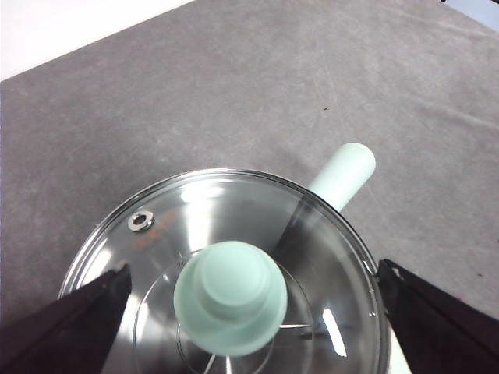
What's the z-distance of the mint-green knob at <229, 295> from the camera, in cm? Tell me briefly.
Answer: Roughly 13.3 cm.
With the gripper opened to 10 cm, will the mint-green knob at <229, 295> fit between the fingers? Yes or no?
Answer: Yes
